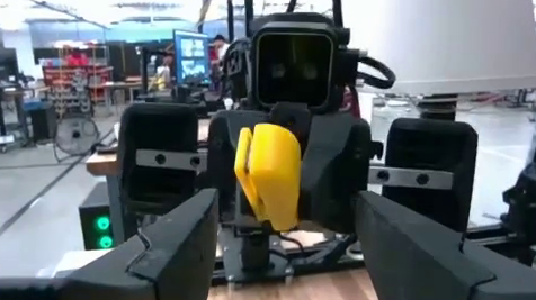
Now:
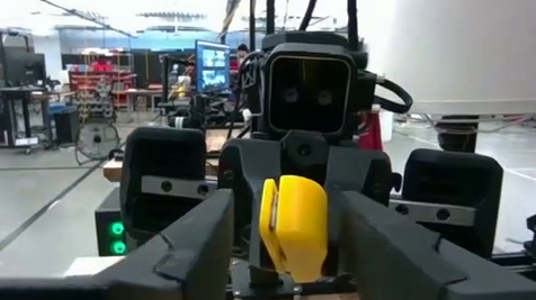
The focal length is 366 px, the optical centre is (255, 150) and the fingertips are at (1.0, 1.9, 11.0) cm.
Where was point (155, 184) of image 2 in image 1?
[150, 157]
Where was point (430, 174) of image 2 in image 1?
[410, 142]
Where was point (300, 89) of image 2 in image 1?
[286, 64]
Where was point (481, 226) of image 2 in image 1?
[458, 189]
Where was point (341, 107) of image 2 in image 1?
[325, 81]
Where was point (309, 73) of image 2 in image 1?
[294, 49]
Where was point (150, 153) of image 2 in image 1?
[144, 128]
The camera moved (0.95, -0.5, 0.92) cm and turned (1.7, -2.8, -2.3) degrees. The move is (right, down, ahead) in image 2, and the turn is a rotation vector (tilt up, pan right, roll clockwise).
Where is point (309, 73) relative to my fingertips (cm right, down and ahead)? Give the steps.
In image 1: (294, 49)
Lens distortion: small, but there's too little parallax to triangulate reliably
Depth ≈ 20.2 cm
Right of the camera = (x - centre x) · depth / focal length = (309 - 255) · 20.2 / 366 = 3.0 cm
Down from the camera = (y - centre y) · depth / focal length = (73 - 150) · 20.2 / 366 = -4.2 cm
From the fingertips = (right, down, depth) - fingertips = (3.0, -4.2, 20.2) - (1.0, 1.9, 11.0) = (2.0, -6.1, 9.2) cm
Would closing now pinch that exact spot? no
